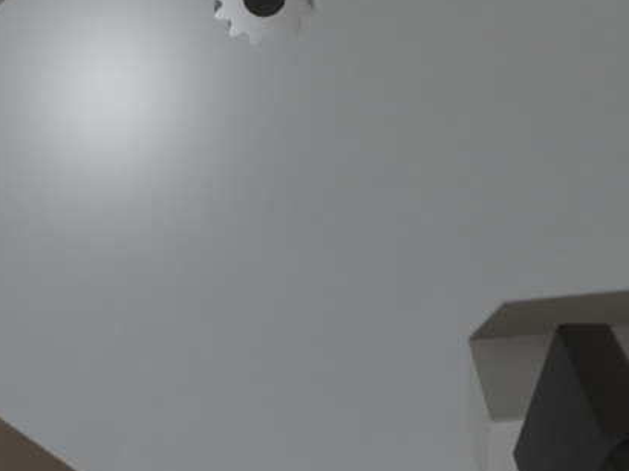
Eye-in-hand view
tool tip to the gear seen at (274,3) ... 4.8 in.
